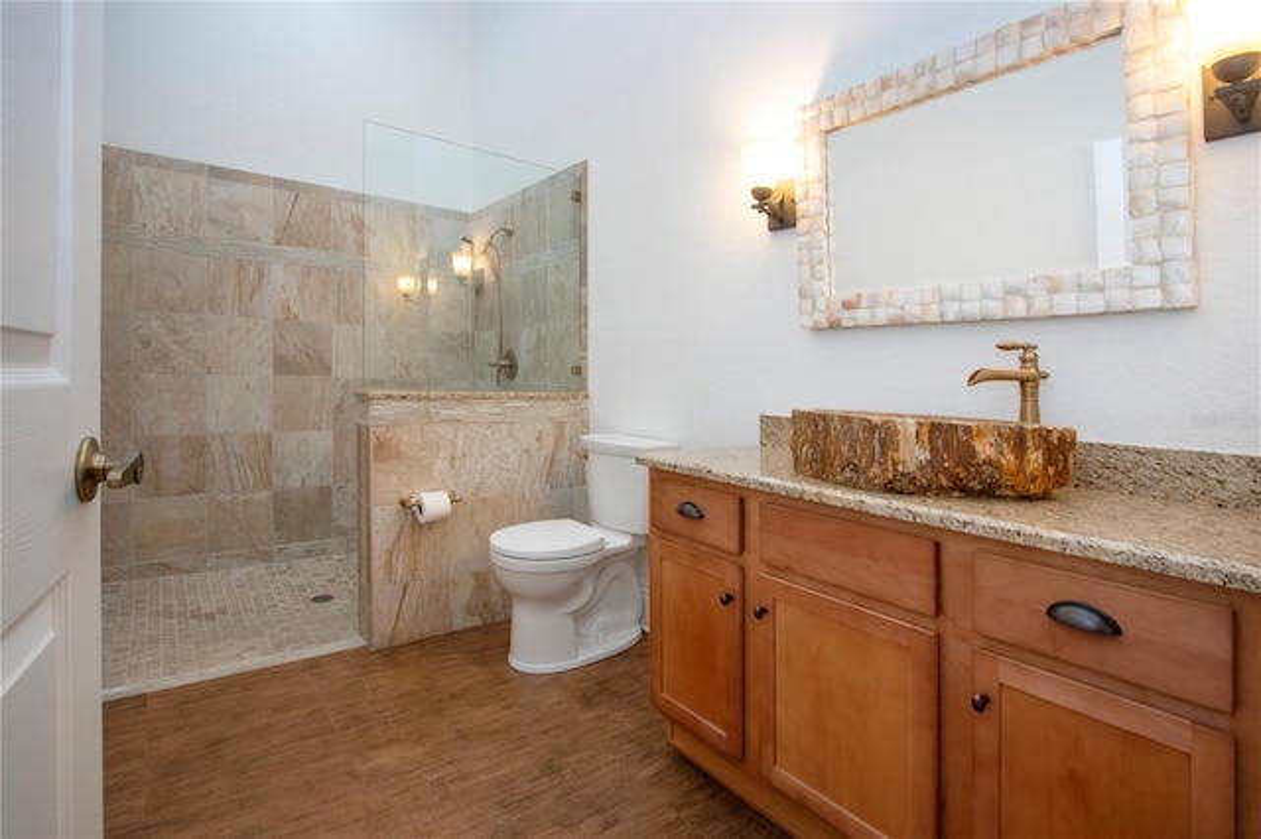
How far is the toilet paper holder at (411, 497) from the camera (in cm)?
255.9
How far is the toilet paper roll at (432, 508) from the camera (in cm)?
254.9
